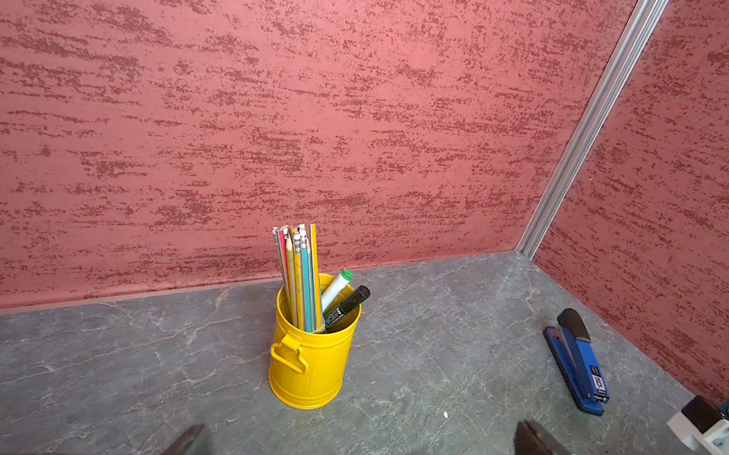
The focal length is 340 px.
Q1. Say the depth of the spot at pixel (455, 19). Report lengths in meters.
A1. 0.501 m

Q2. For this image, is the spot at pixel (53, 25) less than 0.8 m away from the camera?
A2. yes

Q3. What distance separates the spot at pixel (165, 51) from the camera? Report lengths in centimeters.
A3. 37.4 cm

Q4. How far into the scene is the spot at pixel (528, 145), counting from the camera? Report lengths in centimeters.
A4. 71.3 cm

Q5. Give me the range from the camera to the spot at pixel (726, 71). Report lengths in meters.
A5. 0.573 m

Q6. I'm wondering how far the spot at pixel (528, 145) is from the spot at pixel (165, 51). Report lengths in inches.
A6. 25.3 in

